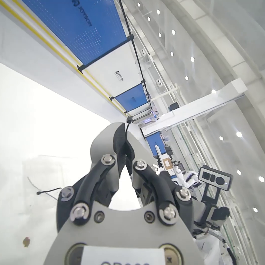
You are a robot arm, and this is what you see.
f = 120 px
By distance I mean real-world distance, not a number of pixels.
A straight line from the spot at (215, 23) to the spot at (23, 89) would be 19 feet long.
The spot at (148, 25) has a depth from the camera of 18 feet.
The spot at (151, 119) lies at roughly 16 feet from the camera.
The range from the camera to the spot at (189, 162) is 18 feet.
From the lens, the spot at (215, 23) is about 12 feet away.
Measured from the camera, the spot at (100, 16) is 5 feet away.
